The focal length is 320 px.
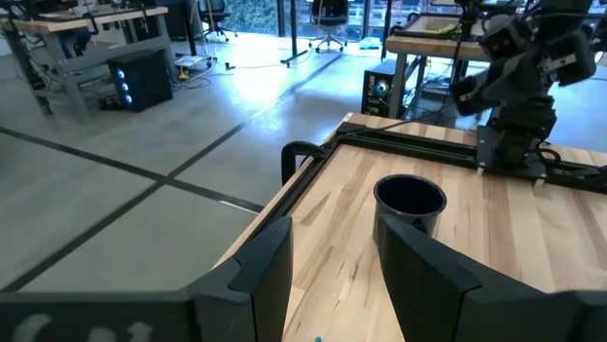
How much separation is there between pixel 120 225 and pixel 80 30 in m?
2.274

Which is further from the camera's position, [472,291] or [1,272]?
[1,272]

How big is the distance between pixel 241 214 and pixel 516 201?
58.39 inches

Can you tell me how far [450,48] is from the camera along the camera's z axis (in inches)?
67.03

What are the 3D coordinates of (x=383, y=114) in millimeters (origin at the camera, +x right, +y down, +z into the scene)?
(666, -468, 2620)

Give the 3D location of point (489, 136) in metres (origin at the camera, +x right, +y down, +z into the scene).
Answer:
(0.441, -0.080, 0.740)

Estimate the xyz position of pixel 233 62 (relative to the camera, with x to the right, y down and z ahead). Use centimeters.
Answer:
(-100.7, -156.1, 457.0)

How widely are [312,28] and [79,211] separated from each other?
418.3 centimetres

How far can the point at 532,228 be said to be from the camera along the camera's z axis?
0.523 metres

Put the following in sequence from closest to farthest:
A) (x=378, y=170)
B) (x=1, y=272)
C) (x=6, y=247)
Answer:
(x=378, y=170), (x=1, y=272), (x=6, y=247)

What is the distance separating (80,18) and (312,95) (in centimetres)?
218.9

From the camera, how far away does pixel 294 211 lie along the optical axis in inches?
22.38

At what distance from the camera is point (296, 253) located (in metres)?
0.486

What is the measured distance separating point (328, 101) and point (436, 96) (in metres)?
1.045

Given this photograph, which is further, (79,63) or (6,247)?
(79,63)

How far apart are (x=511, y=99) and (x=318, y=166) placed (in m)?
0.363

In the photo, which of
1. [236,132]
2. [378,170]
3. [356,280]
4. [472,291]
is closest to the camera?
[472,291]

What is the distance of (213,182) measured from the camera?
2.124 metres

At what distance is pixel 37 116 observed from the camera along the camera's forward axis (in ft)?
10.146

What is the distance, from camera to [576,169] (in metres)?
0.633

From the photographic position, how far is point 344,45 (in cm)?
502.0

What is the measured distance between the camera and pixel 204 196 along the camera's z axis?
78.77 inches

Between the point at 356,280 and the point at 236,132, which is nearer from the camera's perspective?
the point at 356,280
